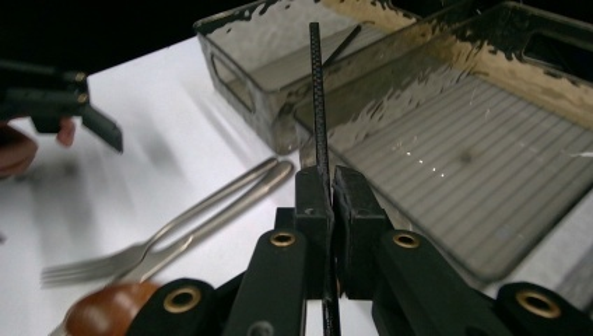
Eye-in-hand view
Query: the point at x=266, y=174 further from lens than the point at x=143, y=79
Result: no
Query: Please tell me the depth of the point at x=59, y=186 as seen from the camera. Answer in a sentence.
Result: The camera sees the point at x=59, y=186 at a depth of 29.2 centimetres.
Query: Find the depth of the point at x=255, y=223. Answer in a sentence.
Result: The point at x=255, y=223 lies at roughly 24.5 centimetres from the camera.
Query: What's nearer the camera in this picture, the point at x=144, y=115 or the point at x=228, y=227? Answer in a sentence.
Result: In the comparison between the point at x=144, y=115 and the point at x=228, y=227, the closer to the camera is the point at x=228, y=227.
